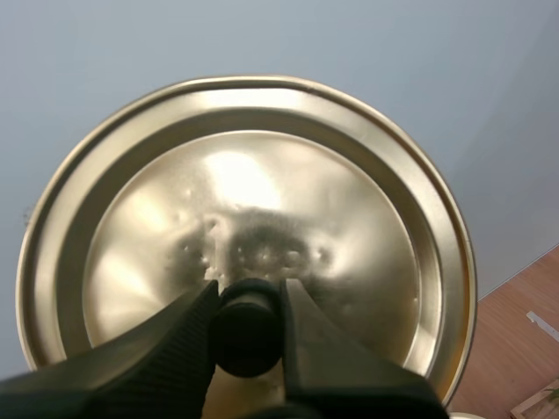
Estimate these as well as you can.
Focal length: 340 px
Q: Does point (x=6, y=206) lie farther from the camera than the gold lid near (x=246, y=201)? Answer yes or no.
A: yes
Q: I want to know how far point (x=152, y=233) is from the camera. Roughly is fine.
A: Somewhere near 15 centimeters.
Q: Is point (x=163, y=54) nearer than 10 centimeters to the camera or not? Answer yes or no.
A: no
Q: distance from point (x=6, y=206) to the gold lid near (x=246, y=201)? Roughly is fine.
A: ~23 centimeters
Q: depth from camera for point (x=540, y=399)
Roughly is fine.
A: About 43 centimeters from the camera.
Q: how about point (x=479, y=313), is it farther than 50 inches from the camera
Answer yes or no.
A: no
